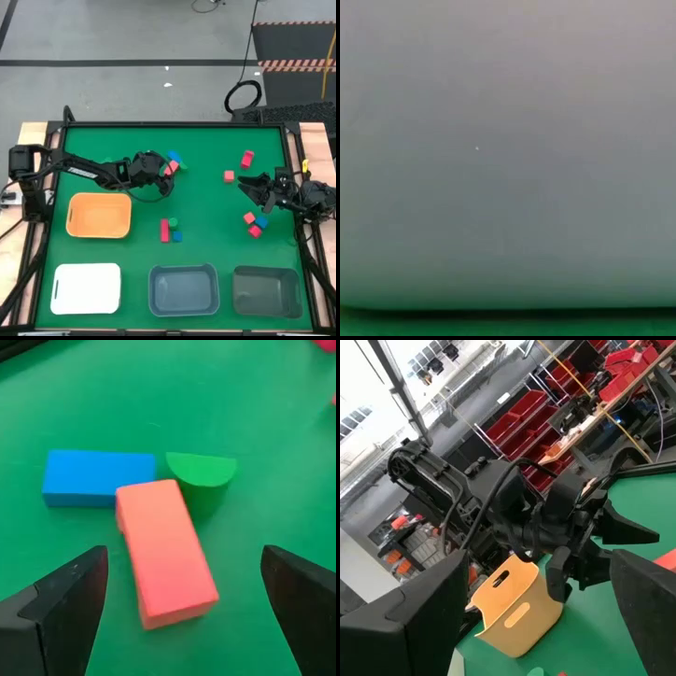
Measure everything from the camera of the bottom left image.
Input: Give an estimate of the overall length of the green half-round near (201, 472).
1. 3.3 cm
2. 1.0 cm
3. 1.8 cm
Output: 1
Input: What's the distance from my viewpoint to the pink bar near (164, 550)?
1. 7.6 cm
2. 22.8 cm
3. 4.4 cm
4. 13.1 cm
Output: 4
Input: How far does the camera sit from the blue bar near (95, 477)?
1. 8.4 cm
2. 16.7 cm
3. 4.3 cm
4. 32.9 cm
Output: 2
